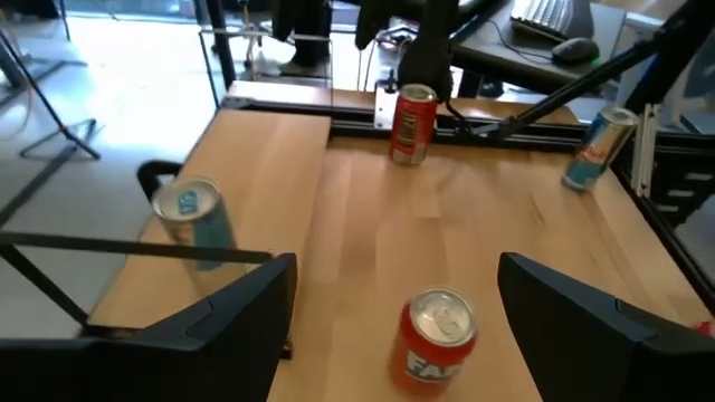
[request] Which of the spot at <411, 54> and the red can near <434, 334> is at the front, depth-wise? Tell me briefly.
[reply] The red can near <434, 334> is nearer.
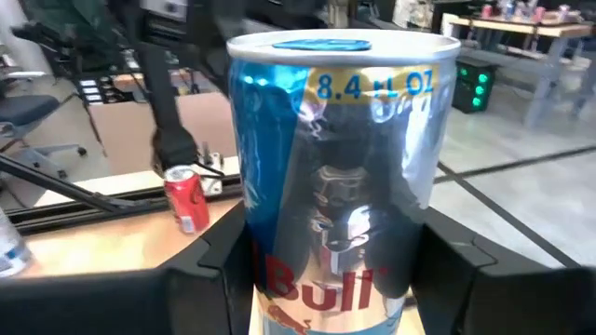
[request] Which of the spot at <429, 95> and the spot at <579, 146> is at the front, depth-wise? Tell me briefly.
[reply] The spot at <429, 95> is nearer.
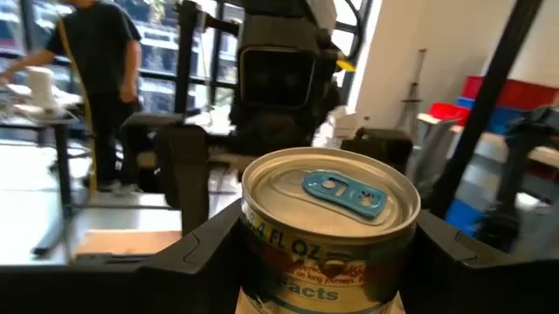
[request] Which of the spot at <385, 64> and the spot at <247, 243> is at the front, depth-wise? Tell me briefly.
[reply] The spot at <247, 243> is nearer.
